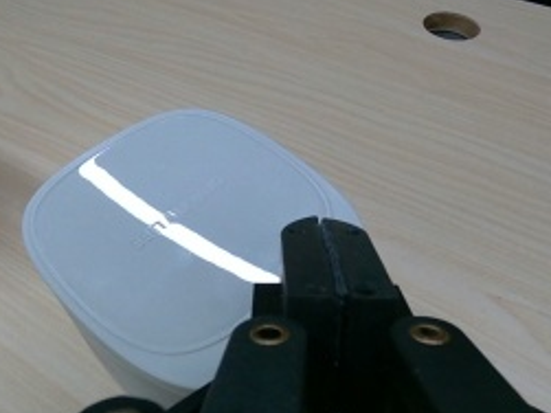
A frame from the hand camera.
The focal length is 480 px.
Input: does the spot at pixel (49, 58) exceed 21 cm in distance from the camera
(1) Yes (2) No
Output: (1) Yes
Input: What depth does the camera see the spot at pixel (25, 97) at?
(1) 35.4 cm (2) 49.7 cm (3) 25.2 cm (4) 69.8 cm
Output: (1) 35.4 cm
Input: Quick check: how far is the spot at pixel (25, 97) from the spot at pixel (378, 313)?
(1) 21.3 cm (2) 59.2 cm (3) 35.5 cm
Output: (3) 35.5 cm
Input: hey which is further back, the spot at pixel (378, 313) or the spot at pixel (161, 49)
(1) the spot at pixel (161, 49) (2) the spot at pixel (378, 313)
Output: (1) the spot at pixel (161, 49)
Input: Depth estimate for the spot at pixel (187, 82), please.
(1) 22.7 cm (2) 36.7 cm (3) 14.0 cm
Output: (2) 36.7 cm
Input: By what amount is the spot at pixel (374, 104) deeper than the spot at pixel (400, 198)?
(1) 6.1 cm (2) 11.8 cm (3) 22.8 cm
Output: (1) 6.1 cm
